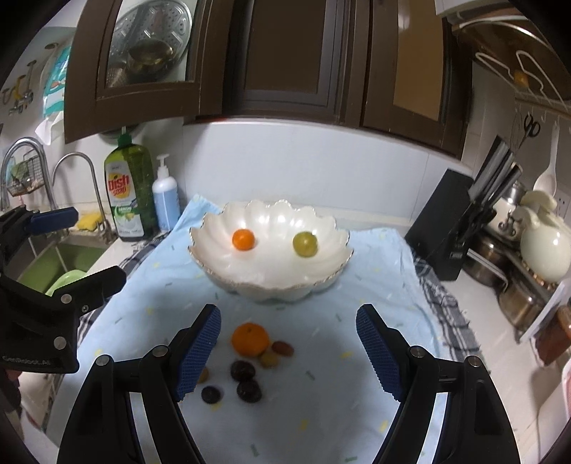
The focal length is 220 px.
[request] Estimate the true distance between the light blue cloth @ [321, 410] and the pump bottle @ [165, 198]. Tell me briefly.
[reply] Roughly 47.4 cm in a straight line.
[request] Looking at the small orange fruit @ [243, 239], how wide is it? Tell me briefly.
[reply] The small orange fruit @ [243, 239]: about 4.8 cm.
[request] Can you tell me whether the light blue cloth @ [321, 410] or the white scalloped bowl @ [271, 281] is closer to the camera? Tell me briefly.
[reply] The light blue cloth sits closer.
[request] Which is at less depth: the pump bottle @ [165, 198] or the green dish soap bottle @ [129, 188]? Tell me briefly.
[reply] The green dish soap bottle, I think.
[request] Does a 2 cm opening suffice to grasp the green fruit @ [305, 243] across its width? (yes/no)
[reply] No
